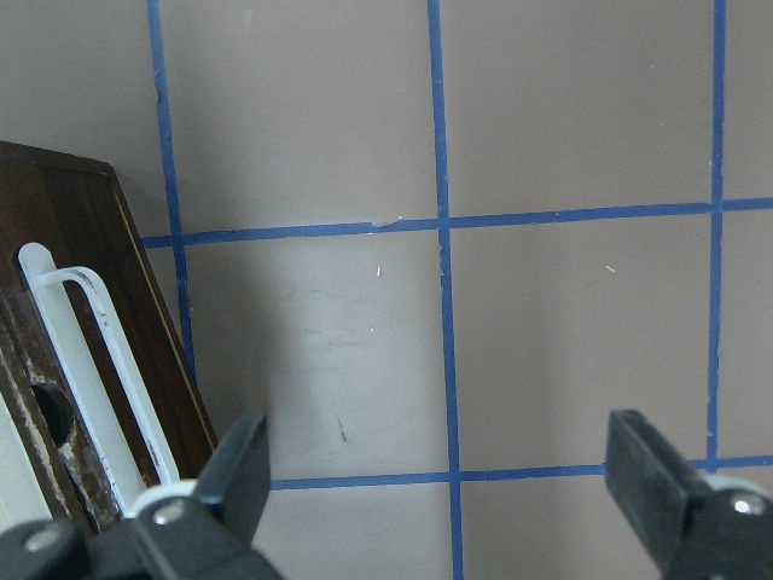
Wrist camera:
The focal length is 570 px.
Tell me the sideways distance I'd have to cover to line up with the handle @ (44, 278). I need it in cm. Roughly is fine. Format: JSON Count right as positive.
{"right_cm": -23}
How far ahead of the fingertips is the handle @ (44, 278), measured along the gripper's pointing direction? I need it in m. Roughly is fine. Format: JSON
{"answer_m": 0.18}
